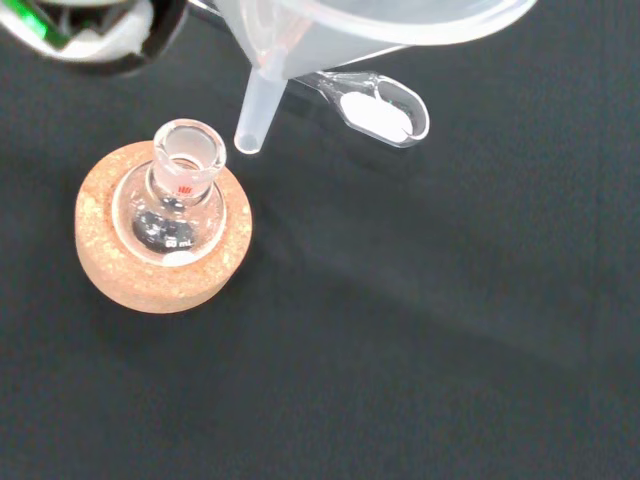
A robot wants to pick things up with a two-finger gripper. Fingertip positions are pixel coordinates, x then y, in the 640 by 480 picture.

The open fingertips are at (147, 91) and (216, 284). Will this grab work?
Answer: Yes

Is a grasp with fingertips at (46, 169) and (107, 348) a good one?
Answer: No

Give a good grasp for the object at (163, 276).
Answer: [[93, 155], [257, 206]]

